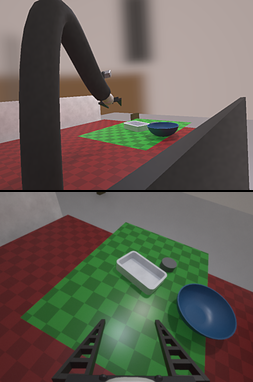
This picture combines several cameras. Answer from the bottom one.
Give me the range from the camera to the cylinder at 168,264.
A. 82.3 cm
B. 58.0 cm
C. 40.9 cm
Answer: C. 40.9 cm
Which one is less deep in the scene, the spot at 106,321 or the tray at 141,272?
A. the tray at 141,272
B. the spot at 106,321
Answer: B. the spot at 106,321
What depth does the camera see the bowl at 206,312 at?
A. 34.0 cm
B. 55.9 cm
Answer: A. 34.0 cm
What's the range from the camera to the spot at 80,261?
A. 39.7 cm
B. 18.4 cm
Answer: A. 39.7 cm
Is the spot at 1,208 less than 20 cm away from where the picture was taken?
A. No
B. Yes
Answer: A. No
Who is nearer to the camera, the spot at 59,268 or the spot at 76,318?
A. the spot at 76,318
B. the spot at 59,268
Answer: A. the spot at 76,318
